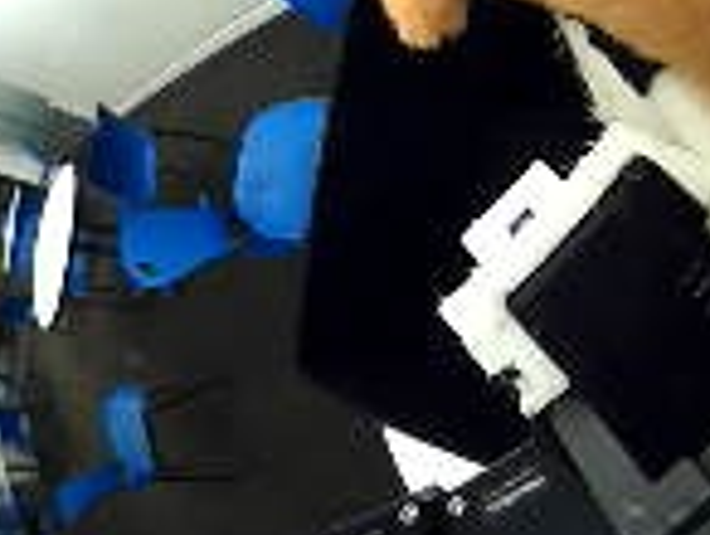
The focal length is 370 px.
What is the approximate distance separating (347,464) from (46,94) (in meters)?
4.258

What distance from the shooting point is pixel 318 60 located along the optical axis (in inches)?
66.38

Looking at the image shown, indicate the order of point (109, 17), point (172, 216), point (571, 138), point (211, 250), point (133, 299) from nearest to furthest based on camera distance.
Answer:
point (571, 138) → point (211, 250) → point (172, 216) → point (109, 17) → point (133, 299)

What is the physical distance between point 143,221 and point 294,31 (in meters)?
1.558

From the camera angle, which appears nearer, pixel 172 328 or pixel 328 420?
pixel 328 420

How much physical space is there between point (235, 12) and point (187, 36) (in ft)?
1.659

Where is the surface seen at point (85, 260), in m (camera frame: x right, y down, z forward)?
(-1.868, 0.085, 2.258)

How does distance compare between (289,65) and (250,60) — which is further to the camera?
(250,60)

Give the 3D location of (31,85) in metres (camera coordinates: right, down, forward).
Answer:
(-3.373, -1.544, 2.612)

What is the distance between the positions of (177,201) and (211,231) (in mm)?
1660

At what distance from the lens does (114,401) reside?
171.8 cm

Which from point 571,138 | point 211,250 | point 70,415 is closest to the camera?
point 571,138

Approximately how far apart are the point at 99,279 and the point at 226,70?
2.215 meters

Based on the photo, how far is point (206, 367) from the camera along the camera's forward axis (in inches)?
79.70

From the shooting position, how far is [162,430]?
2.237 meters

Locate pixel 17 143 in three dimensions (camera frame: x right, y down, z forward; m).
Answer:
(-4.667, -1.253, 3.664)

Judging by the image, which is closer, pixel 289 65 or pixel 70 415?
pixel 289 65

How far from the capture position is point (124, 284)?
2.674 metres

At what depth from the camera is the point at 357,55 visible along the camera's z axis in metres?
0.223

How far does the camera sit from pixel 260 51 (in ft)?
6.580

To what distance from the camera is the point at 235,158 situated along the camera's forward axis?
6.581 ft

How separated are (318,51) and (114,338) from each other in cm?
273.9

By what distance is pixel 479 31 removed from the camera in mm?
262
